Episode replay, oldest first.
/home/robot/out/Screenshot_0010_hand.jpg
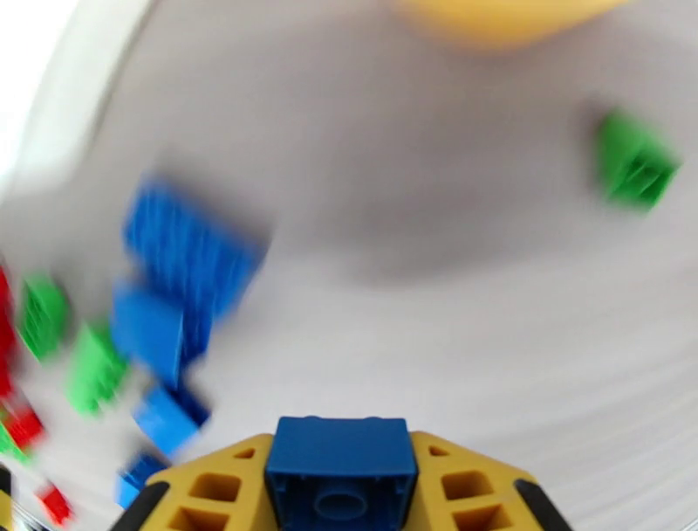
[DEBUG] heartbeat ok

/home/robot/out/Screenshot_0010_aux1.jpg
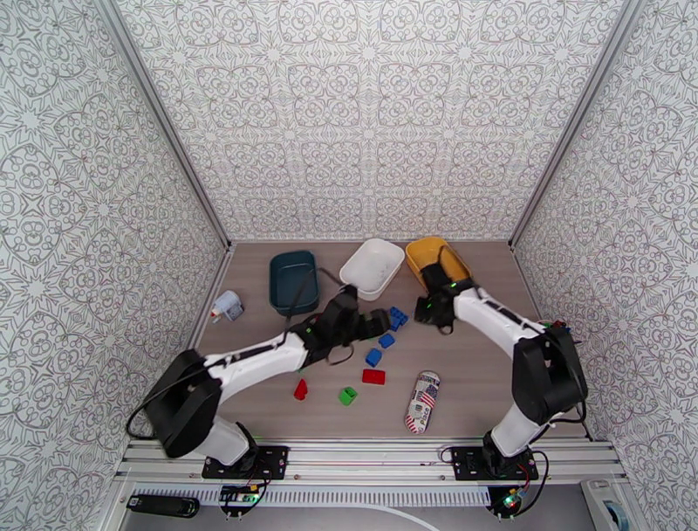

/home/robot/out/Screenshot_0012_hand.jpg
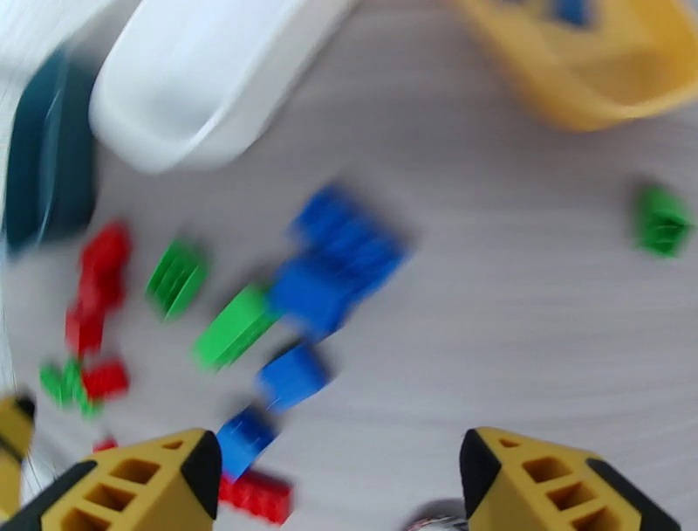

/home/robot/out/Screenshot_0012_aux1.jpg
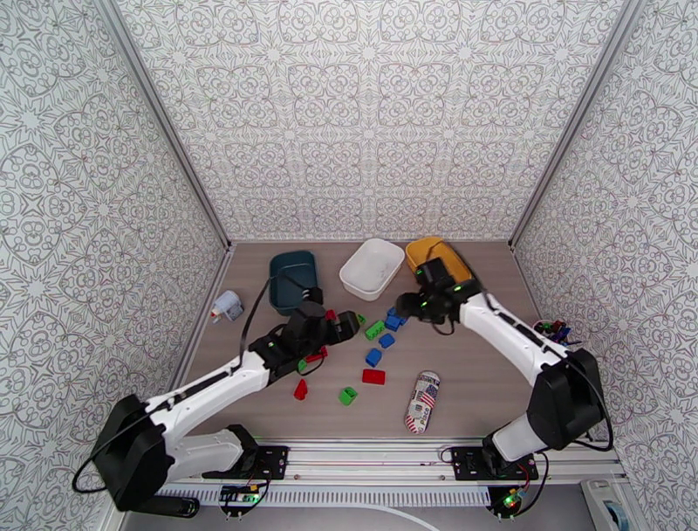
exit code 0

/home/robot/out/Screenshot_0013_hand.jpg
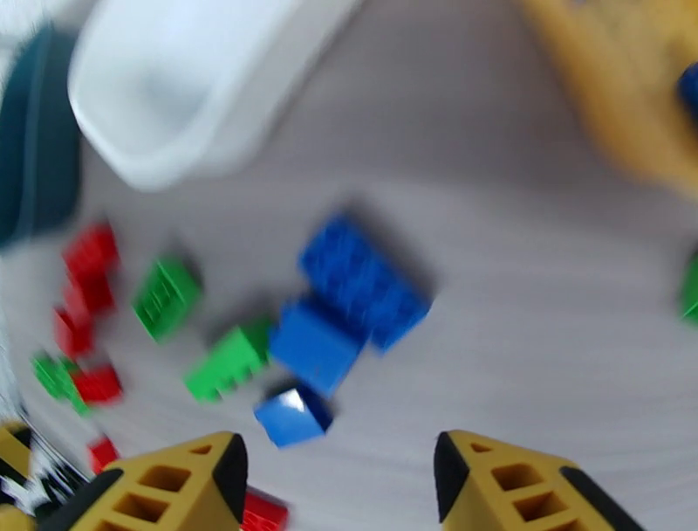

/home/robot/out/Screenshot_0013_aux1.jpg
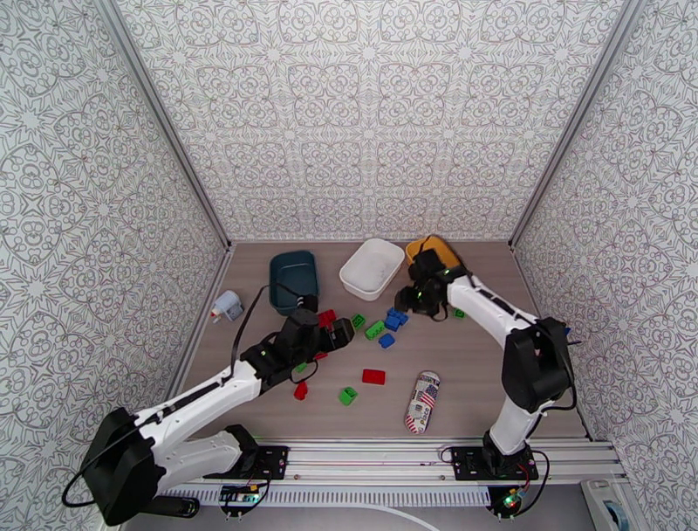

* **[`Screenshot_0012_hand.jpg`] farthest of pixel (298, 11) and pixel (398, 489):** pixel (398, 489)
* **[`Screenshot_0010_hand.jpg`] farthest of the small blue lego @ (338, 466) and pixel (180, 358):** pixel (180, 358)
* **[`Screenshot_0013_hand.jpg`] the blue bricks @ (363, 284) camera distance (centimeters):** 17.0
